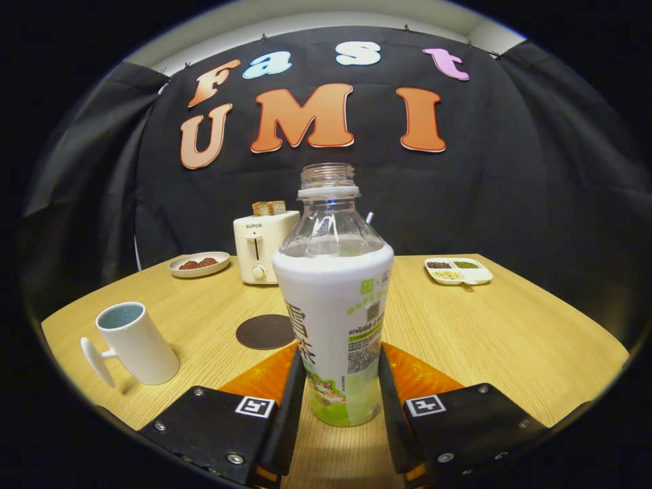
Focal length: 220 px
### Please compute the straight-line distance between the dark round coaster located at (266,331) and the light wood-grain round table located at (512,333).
I get 32.5 centimeters.

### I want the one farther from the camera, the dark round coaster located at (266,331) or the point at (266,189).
It's the point at (266,189).

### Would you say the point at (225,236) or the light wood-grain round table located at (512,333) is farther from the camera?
It would be the point at (225,236).

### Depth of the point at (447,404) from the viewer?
About 5.5 centimeters.

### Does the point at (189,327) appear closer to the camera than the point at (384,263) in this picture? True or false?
false

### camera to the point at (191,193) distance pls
Roughly 65.0 centimeters.

